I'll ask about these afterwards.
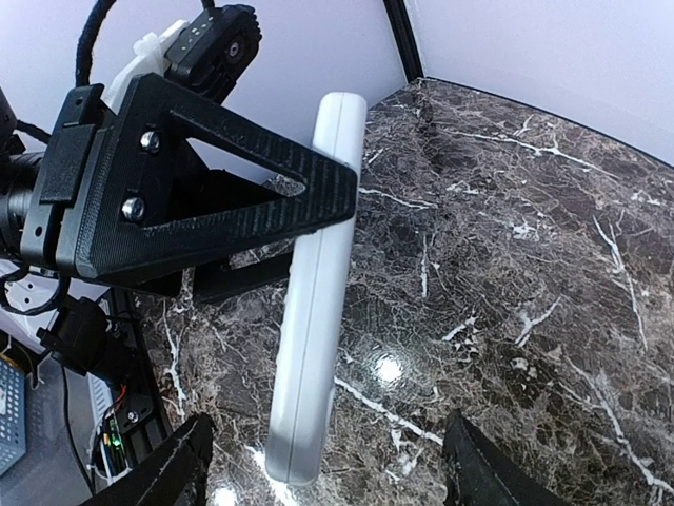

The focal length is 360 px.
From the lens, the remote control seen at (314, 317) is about 9.9 centimeters away.
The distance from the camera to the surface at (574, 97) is 44.1 centimeters.
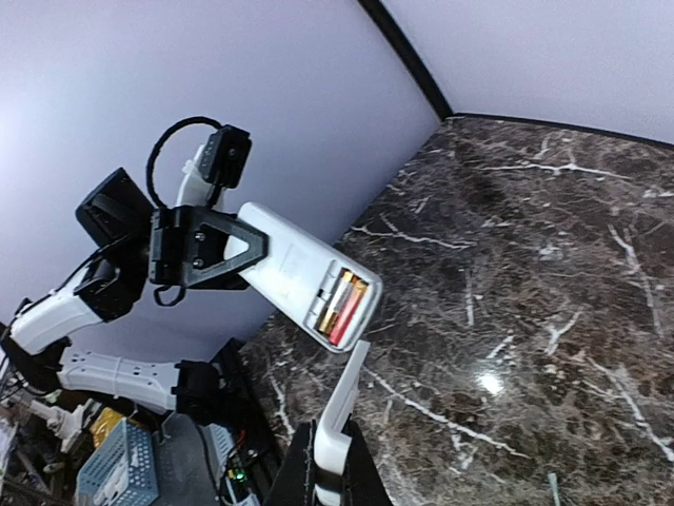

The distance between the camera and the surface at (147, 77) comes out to 52.2 centimeters.
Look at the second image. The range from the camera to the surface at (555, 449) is 27.2 centimeters.
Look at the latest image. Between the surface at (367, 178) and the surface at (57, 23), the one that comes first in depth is the surface at (57, 23).
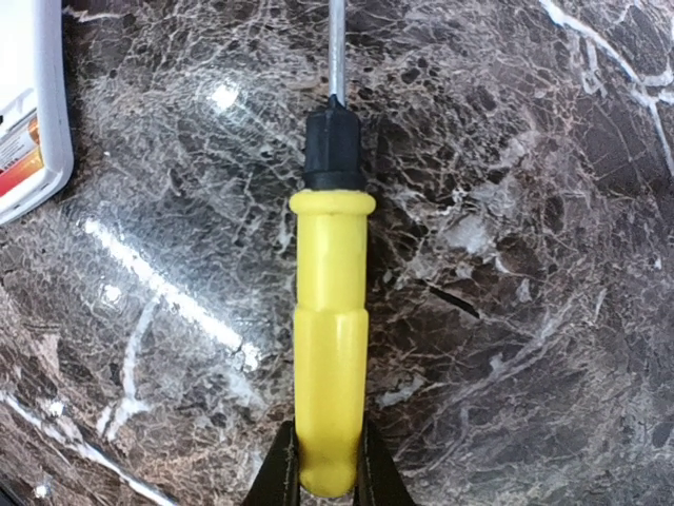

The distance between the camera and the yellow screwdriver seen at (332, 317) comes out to 7.8 centimeters.
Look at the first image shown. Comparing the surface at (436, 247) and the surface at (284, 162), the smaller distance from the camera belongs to the surface at (284, 162).
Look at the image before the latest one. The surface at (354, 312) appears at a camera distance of 20.5 centimeters.
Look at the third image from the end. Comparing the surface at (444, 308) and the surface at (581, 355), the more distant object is the surface at (444, 308).
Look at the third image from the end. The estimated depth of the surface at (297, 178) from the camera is 10.5 centimeters.
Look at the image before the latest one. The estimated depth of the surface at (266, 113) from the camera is 63.7 centimeters.
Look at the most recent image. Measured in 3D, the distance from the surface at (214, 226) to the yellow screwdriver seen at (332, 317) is 4.4 centimeters.
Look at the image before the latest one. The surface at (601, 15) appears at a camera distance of 31.1 centimeters.
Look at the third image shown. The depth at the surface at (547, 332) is 9.5 centimeters.
